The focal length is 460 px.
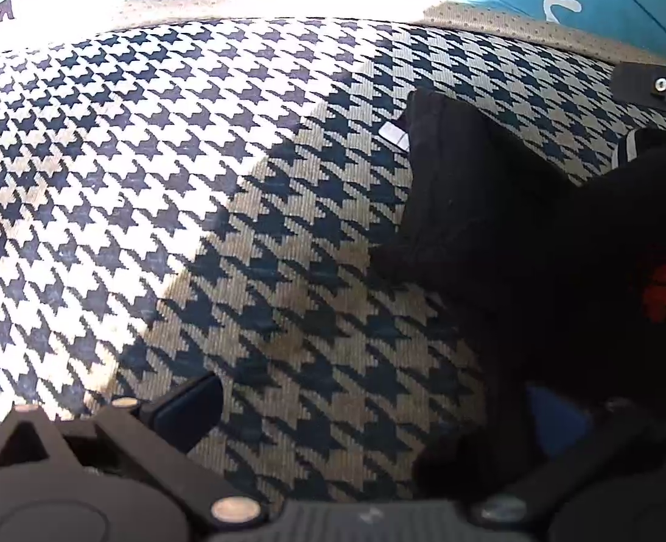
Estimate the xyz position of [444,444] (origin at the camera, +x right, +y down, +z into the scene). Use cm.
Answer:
(4.0, 6.3, 15.3)

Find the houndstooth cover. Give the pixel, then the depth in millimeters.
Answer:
(117,191), 204 millimeters

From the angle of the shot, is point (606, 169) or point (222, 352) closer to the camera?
point (222, 352)

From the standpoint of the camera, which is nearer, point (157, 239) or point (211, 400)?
point (211, 400)

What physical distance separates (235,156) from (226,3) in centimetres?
15.7

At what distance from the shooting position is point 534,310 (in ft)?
0.536

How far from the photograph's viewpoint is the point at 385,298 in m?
0.182

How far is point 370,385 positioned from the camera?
0.539 feet

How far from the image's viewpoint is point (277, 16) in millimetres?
289

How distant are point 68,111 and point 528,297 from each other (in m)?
0.271

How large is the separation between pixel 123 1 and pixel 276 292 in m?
0.286

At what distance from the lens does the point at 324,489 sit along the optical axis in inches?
5.66

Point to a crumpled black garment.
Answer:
(604,252)

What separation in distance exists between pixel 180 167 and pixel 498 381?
173 mm

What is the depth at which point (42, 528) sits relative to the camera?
49 mm

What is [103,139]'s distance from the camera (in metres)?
0.220

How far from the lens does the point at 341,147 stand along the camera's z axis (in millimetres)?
220

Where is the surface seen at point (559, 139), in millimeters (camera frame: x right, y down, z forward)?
(132, -78, 234)

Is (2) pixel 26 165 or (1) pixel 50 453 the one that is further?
(2) pixel 26 165
